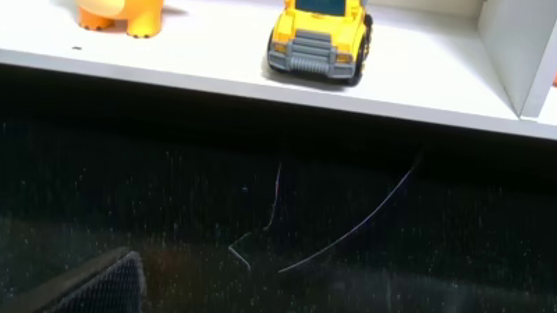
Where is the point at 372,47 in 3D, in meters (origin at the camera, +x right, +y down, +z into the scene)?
(0.076, -0.087, 0.354)

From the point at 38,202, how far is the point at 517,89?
33.9 centimetres

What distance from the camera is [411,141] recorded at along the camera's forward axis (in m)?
0.41

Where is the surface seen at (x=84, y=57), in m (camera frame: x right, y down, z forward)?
(-0.129, -0.067, 0.317)

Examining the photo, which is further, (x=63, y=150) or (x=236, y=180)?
(x=63, y=150)

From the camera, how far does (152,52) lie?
0.33 meters

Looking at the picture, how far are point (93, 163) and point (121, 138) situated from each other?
0.125 ft

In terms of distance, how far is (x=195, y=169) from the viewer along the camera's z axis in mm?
373

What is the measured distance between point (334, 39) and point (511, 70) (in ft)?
0.44

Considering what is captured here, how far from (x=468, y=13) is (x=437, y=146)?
0.14 m

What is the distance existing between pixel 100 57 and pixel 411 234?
247mm

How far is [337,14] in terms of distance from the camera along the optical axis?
0.28 meters

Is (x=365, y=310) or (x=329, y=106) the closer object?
(x=365, y=310)

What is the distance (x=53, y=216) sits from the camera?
1.073 feet

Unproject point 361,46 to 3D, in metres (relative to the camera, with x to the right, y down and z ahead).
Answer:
(0.054, -0.071, 0.286)

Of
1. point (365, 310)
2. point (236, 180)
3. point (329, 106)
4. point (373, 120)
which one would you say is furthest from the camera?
point (373, 120)

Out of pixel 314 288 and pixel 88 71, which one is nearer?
pixel 314 288

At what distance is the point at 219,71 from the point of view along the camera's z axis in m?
0.31

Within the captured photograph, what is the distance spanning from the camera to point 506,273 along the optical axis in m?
0.29

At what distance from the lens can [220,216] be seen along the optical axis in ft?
1.08

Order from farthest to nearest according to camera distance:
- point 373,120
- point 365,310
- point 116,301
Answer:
point 373,120 → point 365,310 → point 116,301

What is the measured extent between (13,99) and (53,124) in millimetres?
65

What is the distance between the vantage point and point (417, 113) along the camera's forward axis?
0.942 ft
